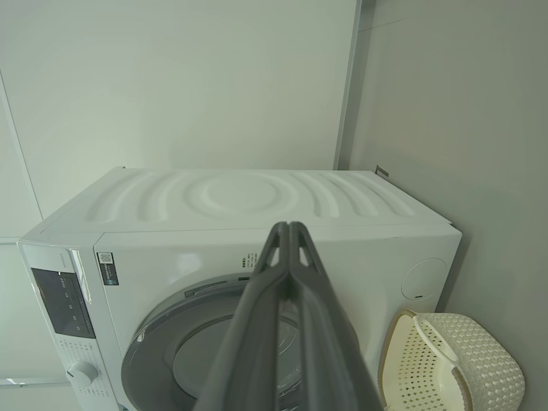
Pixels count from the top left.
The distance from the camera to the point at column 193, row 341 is 536 mm.
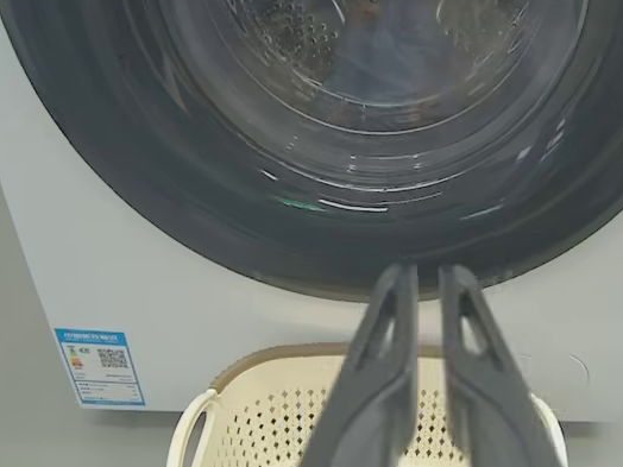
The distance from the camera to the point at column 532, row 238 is 403 mm.
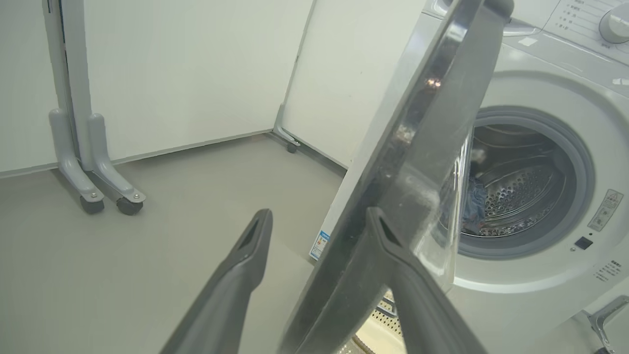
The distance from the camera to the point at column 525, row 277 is 468 mm.
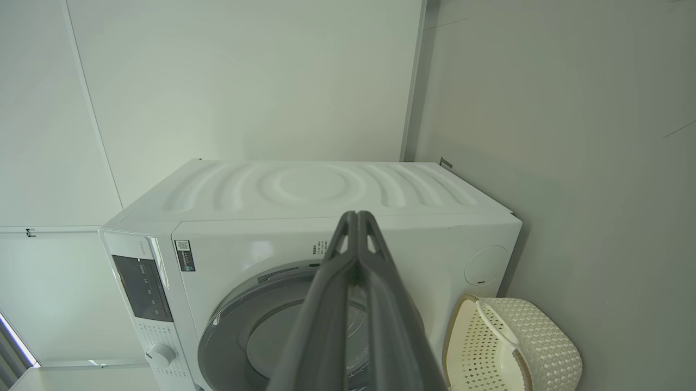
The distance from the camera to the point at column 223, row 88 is 887 mm.
